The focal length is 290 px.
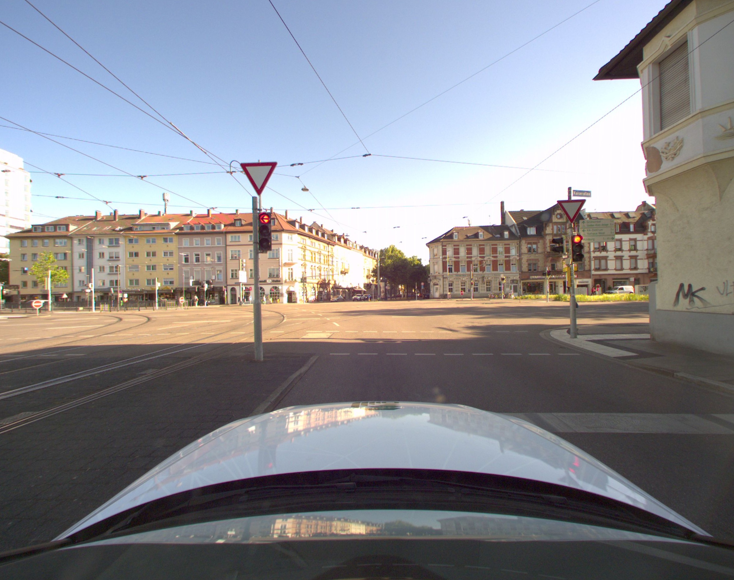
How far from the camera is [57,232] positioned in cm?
6040

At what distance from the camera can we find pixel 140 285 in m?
59.2

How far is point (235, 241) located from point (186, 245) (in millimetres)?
10076

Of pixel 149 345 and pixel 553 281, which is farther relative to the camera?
pixel 553 281

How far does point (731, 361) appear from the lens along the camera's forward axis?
545cm

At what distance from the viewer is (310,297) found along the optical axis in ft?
209

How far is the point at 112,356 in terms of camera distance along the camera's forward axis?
7.19m

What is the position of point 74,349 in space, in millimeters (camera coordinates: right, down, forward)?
(-8040, 1626, 8171)

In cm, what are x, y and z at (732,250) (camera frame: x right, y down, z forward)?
(742, -79, 583)

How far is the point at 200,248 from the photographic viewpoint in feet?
193

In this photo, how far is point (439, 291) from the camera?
2268 inches

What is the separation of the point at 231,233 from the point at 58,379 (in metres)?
59.0

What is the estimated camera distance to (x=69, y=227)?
6041 cm

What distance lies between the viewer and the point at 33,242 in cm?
6035

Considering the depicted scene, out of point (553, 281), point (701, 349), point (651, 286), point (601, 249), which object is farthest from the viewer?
point (553, 281)

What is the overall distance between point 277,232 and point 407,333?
5320 cm

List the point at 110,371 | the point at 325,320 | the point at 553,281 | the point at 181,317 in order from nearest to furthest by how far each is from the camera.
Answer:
the point at 110,371
the point at 325,320
the point at 181,317
the point at 553,281

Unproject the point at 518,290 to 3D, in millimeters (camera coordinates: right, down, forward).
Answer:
(29750, 208, 57085)

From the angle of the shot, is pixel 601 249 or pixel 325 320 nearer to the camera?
pixel 325 320

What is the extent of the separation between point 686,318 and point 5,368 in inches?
588

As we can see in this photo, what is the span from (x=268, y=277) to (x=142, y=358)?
5374cm

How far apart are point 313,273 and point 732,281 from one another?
2511 inches

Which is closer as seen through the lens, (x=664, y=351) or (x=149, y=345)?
(x=664, y=351)
